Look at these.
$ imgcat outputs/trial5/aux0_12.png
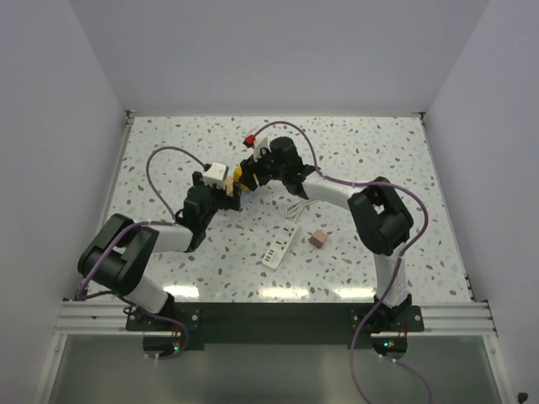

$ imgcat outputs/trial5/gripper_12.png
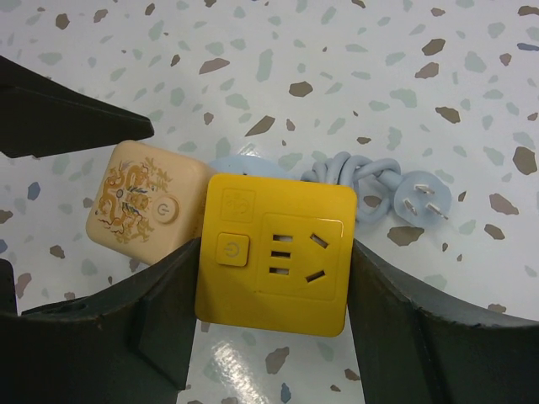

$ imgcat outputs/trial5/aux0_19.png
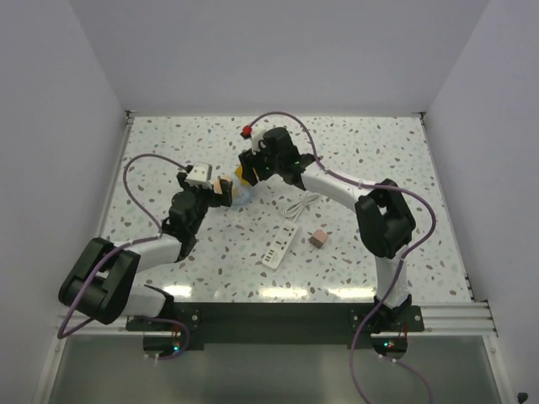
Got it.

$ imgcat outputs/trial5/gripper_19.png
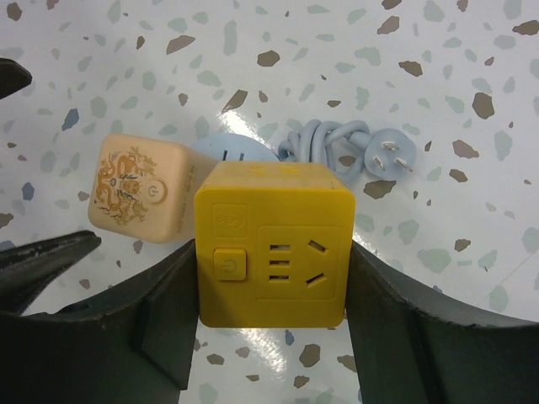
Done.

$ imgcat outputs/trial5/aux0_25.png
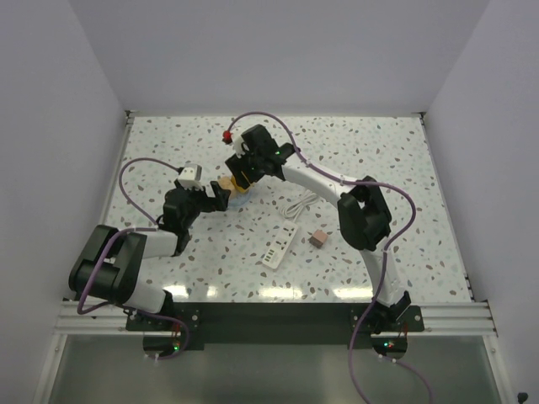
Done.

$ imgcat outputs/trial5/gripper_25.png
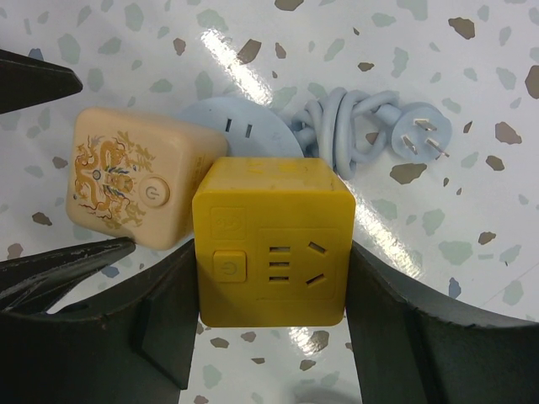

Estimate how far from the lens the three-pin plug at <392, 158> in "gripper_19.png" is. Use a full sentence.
The depth of the three-pin plug at <392, 158> in "gripper_19.png" is 9.5 inches.
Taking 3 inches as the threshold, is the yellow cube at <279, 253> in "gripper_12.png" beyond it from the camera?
yes
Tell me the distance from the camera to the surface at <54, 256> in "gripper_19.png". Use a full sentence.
The estimated depth of the surface at <54, 256> in "gripper_19.png" from the camera is 5.0 inches.
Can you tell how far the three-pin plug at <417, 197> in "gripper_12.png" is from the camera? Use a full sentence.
From the lens, the three-pin plug at <417, 197> in "gripper_12.png" is about 8.6 inches away.
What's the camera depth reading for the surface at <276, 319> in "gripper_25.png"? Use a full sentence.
The surface at <276, 319> in "gripper_25.png" appears at a camera distance of 5.1 inches.
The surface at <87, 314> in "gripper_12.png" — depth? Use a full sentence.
The range from the camera to the surface at <87, 314> in "gripper_12.png" is 2.7 inches.
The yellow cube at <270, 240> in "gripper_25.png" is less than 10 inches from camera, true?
yes
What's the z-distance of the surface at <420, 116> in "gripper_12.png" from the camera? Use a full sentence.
The surface at <420, 116> in "gripper_12.png" sits 9.9 inches from the camera.
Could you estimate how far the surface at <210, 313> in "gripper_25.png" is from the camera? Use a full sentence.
The surface at <210, 313> in "gripper_25.png" lies at roughly 5.1 inches from the camera.
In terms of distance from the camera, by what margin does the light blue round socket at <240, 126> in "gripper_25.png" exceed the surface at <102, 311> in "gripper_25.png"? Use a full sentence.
From the viewpoint, the light blue round socket at <240, 126> in "gripper_25.png" is farther than the surface at <102, 311> in "gripper_25.png" by approximately 4.8 inches.
